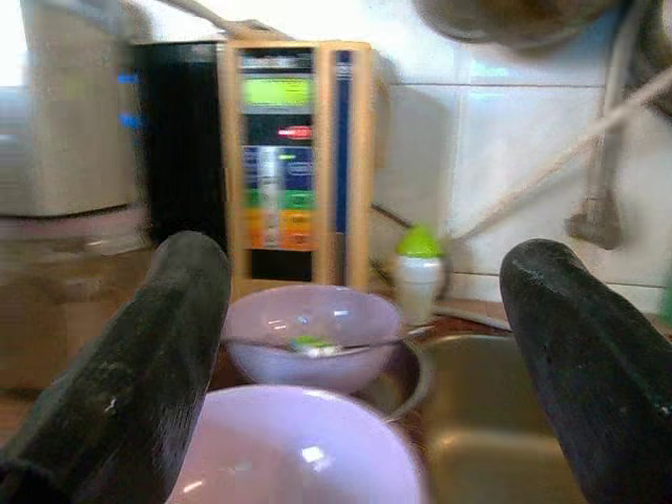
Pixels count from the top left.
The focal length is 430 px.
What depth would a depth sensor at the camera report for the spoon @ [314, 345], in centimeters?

28.6 cm.

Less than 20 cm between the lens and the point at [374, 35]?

No.

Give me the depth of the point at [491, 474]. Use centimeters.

47.1 cm.

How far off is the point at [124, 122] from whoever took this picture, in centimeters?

35.3 cm.

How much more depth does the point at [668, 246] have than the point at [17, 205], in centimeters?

22.9 cm.

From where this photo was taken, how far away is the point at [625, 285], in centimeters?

53.2 cm.

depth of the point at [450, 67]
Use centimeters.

50.6 cm.

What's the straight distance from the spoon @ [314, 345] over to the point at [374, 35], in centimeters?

40.1 cm.

